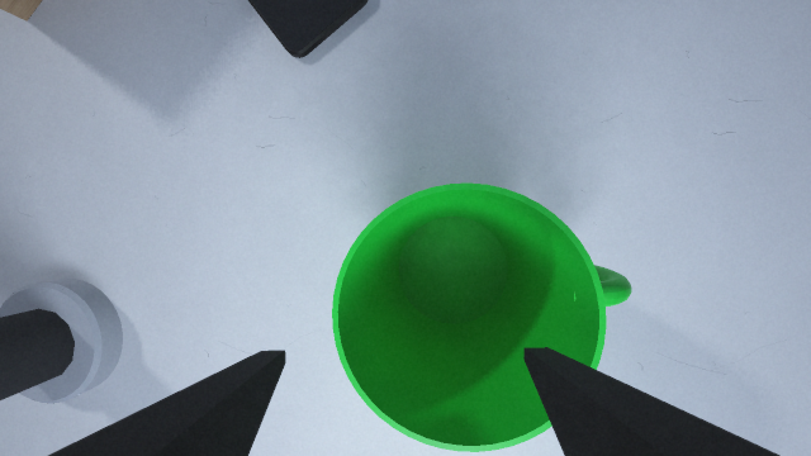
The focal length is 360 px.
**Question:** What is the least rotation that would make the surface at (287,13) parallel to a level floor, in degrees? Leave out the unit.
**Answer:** 0

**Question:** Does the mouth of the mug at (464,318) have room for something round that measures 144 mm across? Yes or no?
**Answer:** no

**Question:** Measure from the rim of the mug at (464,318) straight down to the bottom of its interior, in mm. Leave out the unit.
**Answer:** 118

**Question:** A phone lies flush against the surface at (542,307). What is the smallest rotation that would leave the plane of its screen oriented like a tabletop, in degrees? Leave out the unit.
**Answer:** 86

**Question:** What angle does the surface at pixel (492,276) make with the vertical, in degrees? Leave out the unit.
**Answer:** 90

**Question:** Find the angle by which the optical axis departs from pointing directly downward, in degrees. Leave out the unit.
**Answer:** 6

